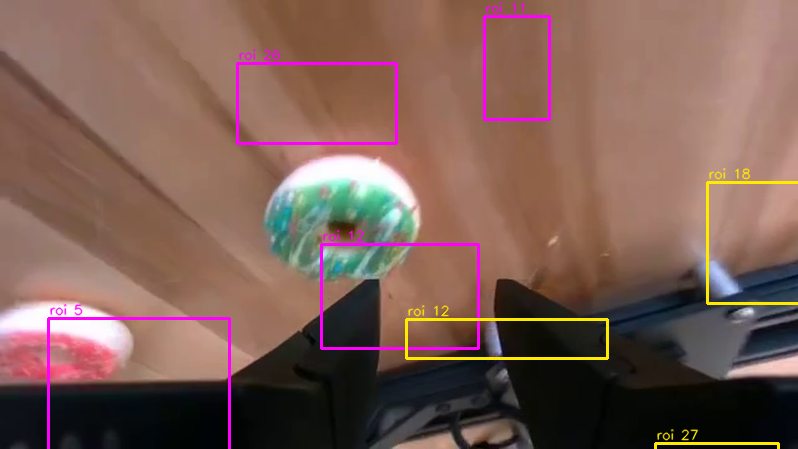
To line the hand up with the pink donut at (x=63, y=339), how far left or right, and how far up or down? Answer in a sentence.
Pointing the fingers straight at the pink donut at (x=63, y=339) calls for a shift of 6.1 inches to the left and 1.9 inches down.
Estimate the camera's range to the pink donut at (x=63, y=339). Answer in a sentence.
Seen from the camera, the pink donut at (x=63, y=339) lies at a depth of 6.6 inches.
